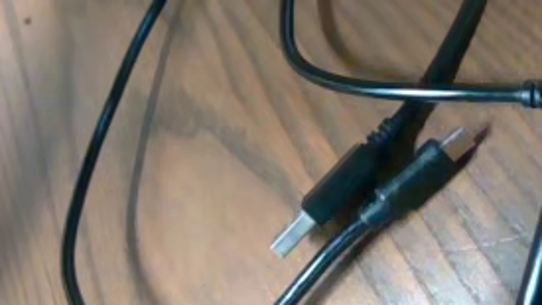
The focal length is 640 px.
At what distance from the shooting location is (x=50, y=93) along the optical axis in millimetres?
275

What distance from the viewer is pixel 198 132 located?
21.0cm

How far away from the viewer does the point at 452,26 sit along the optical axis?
15.5 centimetres

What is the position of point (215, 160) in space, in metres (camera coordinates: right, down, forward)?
(-0.016, 0.002, 0.200)

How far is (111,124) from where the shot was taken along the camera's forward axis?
0.791ft

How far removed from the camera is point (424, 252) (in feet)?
0.479

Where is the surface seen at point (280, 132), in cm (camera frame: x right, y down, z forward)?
(0.3, -0.6, 18.6)

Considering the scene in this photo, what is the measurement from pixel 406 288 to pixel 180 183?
0.088 meters

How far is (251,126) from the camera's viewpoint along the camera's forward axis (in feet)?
0.639

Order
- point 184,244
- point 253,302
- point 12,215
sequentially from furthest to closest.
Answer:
point 12,215
point 184,244
point 253,302

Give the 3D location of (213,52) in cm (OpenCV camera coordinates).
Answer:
(-1.8, -3.3, 21.6)

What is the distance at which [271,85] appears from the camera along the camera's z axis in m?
0.194

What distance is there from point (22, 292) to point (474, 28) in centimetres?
18.9

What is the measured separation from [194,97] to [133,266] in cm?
5.8

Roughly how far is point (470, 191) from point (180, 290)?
94mm

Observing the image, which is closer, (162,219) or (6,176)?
(162,219)

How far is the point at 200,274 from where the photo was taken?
191 millimetres

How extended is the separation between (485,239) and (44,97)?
0.203 meters

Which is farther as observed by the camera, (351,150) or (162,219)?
(162,219)

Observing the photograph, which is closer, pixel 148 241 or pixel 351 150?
pixel 351 150

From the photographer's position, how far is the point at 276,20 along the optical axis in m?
0.201

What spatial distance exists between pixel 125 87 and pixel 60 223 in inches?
2.17

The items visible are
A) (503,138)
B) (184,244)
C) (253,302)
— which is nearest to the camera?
(503,138)
